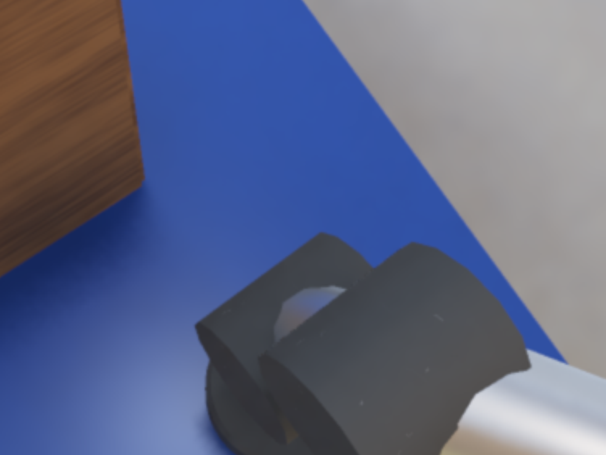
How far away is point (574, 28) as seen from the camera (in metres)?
0.819

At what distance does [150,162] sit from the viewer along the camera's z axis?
29.30 inches

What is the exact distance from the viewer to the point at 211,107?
30.39 inches

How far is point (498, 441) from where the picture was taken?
416 millimetres

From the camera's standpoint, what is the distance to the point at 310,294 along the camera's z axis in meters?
0.489

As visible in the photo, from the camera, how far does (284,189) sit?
747mm

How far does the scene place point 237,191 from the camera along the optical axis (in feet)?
2.435
